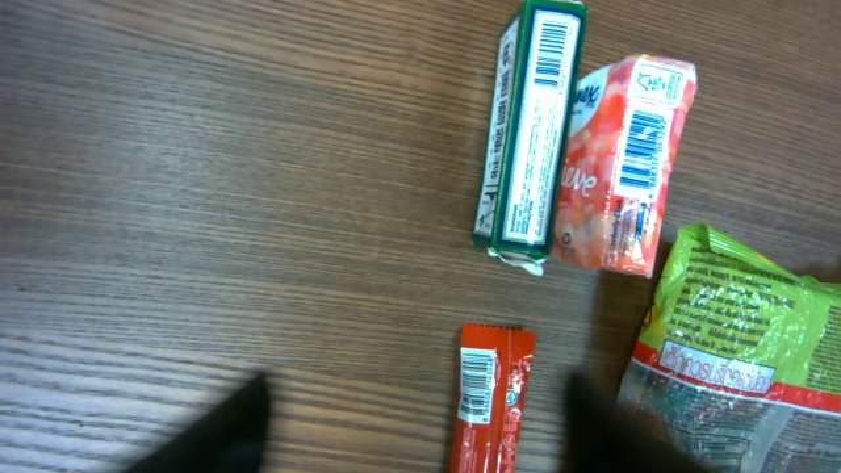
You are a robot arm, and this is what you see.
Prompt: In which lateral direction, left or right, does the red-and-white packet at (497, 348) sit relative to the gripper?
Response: Right.

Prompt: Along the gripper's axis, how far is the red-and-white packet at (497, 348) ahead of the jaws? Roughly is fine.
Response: 8 centimeters forward.

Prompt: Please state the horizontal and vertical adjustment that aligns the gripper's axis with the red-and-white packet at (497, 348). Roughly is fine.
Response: 3 centimeters right, 6 centimeters down.

